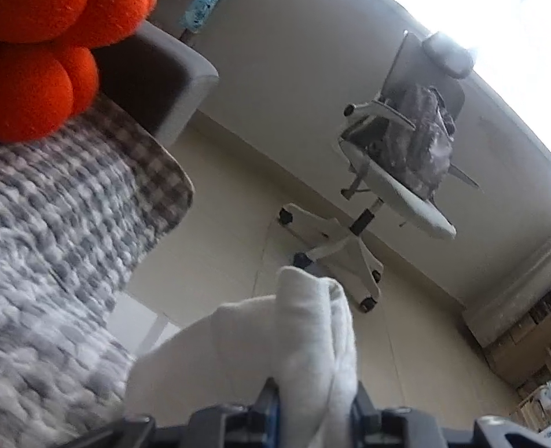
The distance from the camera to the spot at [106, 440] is 0.08 meters.
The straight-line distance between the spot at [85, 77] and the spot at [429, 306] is 2.11 meters.
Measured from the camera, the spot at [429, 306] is 2.20 meters away.
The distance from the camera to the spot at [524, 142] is 2.04 meters.
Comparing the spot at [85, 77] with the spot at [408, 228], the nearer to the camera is the spot at [85, 77].
